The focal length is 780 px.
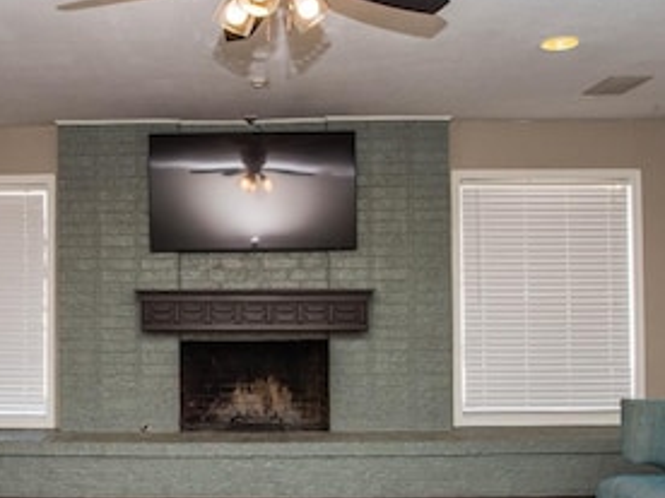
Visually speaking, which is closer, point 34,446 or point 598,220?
point 34,446

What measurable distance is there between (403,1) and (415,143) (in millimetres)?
2951

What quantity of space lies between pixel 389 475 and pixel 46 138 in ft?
10.4

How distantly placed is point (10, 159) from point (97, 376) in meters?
1.61

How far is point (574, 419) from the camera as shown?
216 inches

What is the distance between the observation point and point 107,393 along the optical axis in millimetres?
4981

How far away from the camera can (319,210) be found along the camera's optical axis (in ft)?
16.9

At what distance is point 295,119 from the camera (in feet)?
17.2

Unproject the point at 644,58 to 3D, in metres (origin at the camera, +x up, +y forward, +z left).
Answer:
(0.94, 4.22, -1.53)

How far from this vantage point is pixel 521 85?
4.65 meters

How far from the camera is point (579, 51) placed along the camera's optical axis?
4061mm

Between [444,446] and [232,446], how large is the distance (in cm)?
130

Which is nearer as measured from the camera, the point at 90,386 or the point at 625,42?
the point at 625,42

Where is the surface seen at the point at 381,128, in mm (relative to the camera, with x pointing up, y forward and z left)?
(792, 5336, -302)

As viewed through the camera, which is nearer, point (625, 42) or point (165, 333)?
point (625, 42)

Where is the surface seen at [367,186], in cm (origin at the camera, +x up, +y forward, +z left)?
(41, 528, -21)

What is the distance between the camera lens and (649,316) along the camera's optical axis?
561 cm

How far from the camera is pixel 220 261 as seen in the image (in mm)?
5131

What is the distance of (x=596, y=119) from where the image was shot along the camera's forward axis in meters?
5.59

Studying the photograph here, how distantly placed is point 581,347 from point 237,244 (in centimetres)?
246

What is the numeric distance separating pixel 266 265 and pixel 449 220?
49.2 inches
